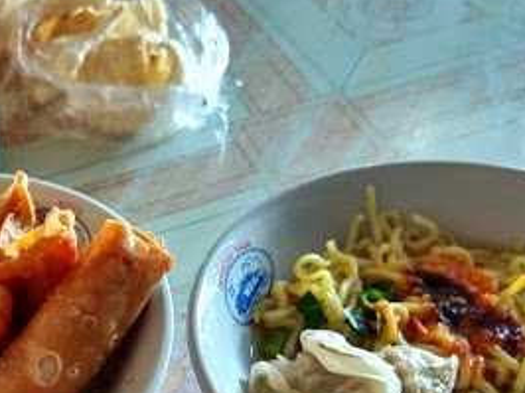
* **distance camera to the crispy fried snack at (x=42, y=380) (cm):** 32.2
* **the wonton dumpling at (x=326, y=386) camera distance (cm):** 34.2
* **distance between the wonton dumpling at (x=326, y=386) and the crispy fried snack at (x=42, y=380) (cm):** 9.0
